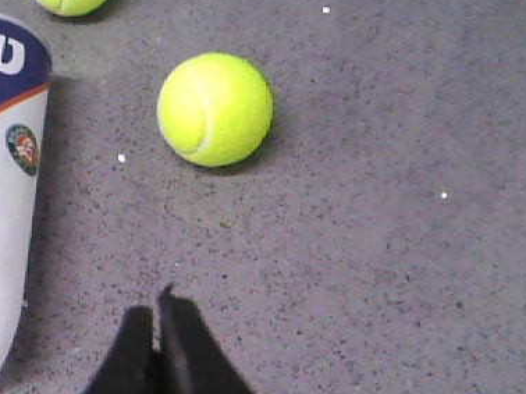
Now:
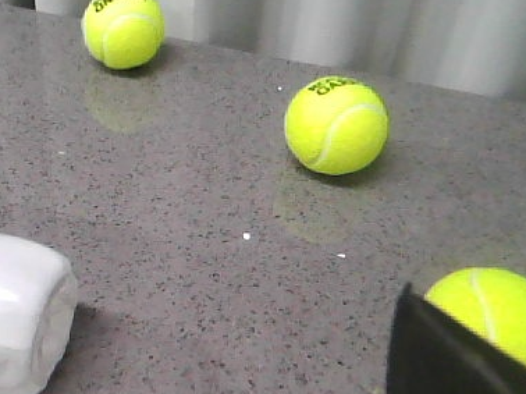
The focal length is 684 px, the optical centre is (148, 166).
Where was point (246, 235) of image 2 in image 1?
hidden
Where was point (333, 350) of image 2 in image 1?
[106, 160]
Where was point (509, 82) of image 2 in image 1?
out of view
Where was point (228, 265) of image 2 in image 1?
hidden
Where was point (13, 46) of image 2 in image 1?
out of view
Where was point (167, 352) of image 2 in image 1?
out of view
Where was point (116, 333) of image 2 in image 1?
out of view
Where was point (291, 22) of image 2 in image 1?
out of view
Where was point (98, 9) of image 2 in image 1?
out of view
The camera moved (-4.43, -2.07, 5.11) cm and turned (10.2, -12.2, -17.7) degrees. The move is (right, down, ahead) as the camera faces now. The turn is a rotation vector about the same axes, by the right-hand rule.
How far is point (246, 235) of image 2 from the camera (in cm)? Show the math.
Match in image 1: hidden, so can't triangulate
Estimated depth ≈ 43.2 cm
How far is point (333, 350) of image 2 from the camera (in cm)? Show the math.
Match in image 1: (106, 160)
Lens distortion: small
With the camera's turn undone = (106, 160) rotated by (-10.2, 12.2, 17.7) degrees = (236, 292)
Parallax in x = 236 - 333 = -97 px
Pixels from centre = 236 - 148 = 88 px
Depth = (focal length × move right - pixels from centre × move ahead) / parallax = (684 × (-4.43) - 88 × 5.11) / (-97) = (-3030.12 - 449.68) / (-97) = -3479.8 / (-97) = 35.9 cm
